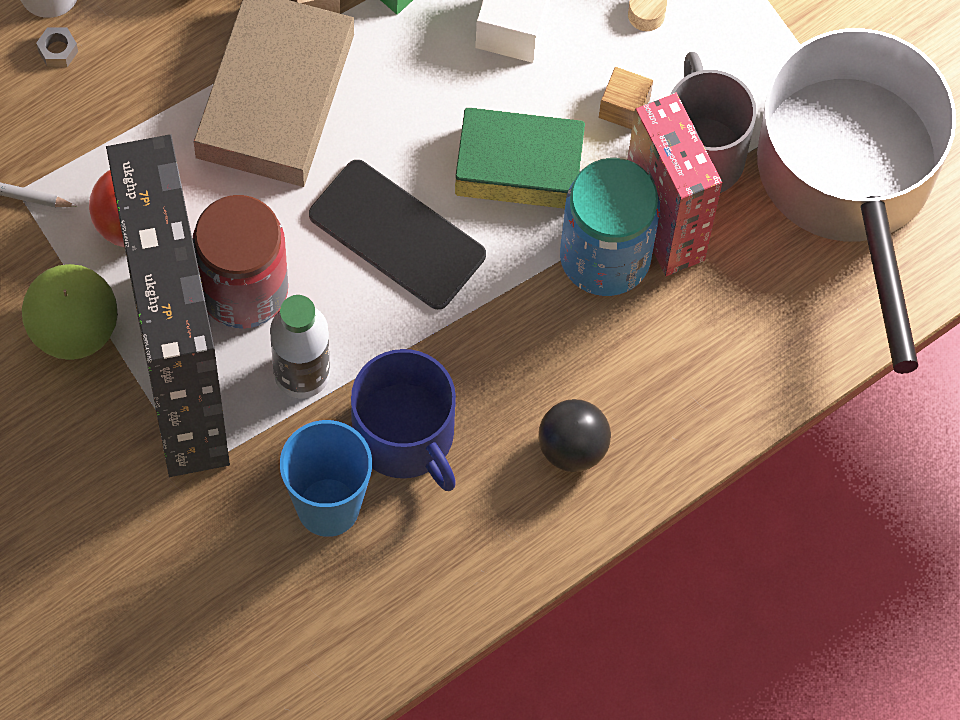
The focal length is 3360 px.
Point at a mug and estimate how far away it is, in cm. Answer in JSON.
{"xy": [406, 415], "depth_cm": 297.1}
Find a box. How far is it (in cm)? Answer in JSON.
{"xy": [169, 304], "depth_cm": 270.5}
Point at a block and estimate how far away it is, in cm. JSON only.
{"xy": [624, 96], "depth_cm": 305.1}
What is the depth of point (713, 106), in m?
3.057
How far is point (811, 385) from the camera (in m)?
2.995
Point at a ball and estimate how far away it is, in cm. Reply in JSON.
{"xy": [574, 435], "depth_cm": 290.7}
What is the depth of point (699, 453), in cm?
296.9
